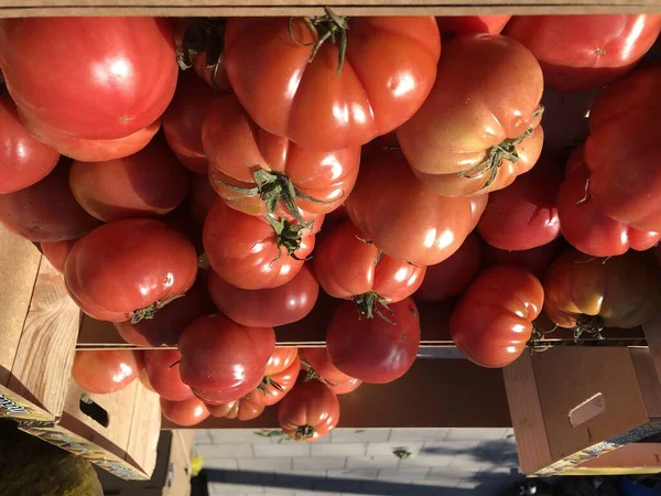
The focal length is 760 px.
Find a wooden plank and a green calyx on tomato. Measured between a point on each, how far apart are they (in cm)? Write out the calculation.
Wooden plank: at (414, 399), depth ≈ 90.0 cm
Green calyx on tomato: at (499, 155), depth ≈ 41.0 cm
Gap across the image ≈ 22.8 cm
Depth gap = 90.0 − 41.0 = 49.0 cm
Total distance = √(gap across the image² + depth gap²) = √(22.8² + 49.0²) = 54.0 cm
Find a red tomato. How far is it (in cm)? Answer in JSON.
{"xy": [317, 83], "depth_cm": 36.8}
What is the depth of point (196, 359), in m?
0.581
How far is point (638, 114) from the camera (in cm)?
43.1
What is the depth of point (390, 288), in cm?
55.3
